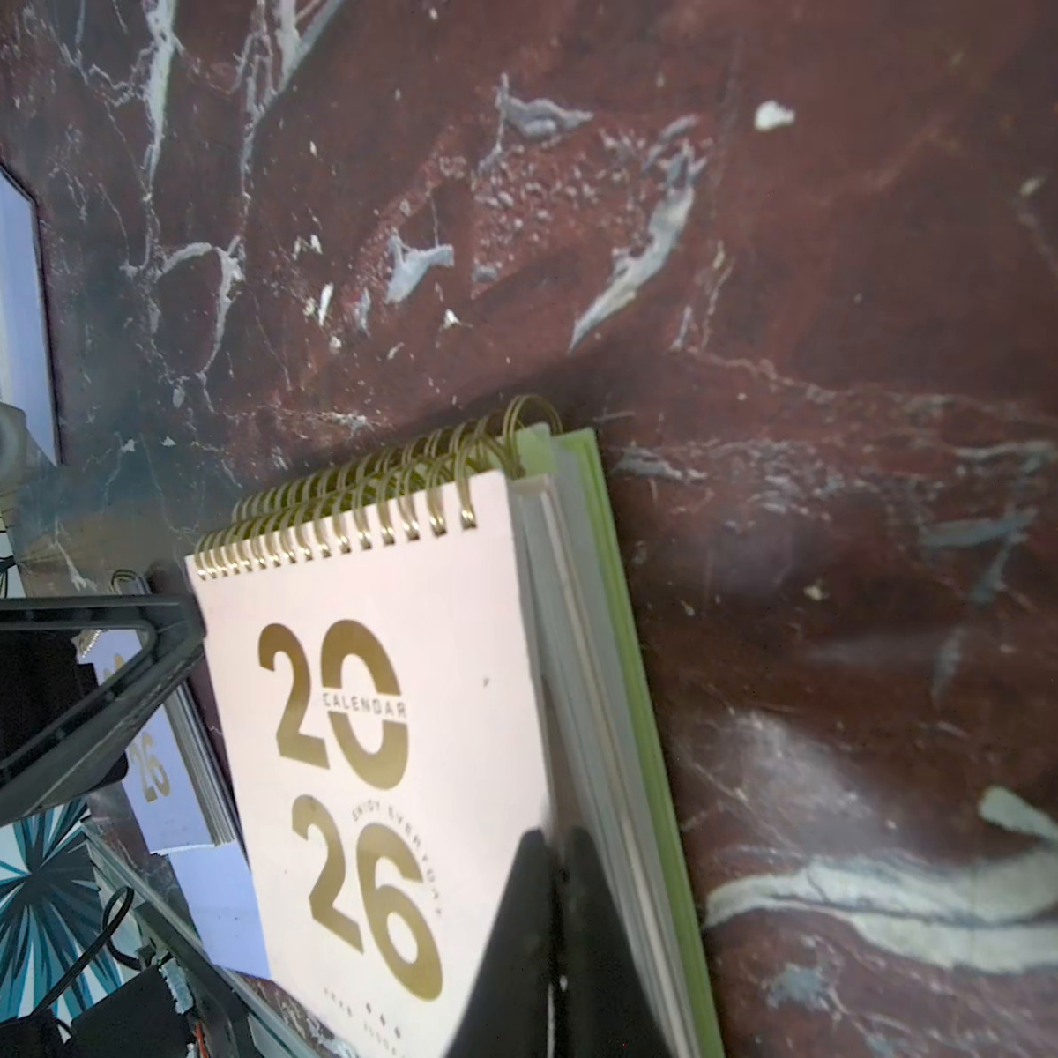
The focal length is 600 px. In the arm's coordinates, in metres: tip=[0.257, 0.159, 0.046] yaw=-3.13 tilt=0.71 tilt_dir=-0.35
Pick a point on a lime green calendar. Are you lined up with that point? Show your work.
Lime green calendar: pixel (637, 732)
Where the gripper would land if lowered straight down: (615, 801)
Error right in the image ≈ -0.002 m
Error up in the image ≈ 0.007 m
Image right, in the arm's axes = (cos(yaw), sin(yaw)) = (cos(-3.13), sin(-3.13)) = (-1.000, -0.012)
Image up, in the arm's axes = (-sin(yaw), cos(yaw)) = (0.012, -1.000)
Move = error right × image right + error up × image up = -0.002 × (-1.000, -0.012) + 0.007 × (0.012, -1.000) = (0.002, -0.007) m
New position = tip + move = (0.257, 0.159) + (0.002, -0.007) = (0.259, 0.152) m
Distance to move = √(0.002² + (-0.007)²) = 0.007 m
Lined up (within 0.02 m)? 0.007 < 0.02, so yes
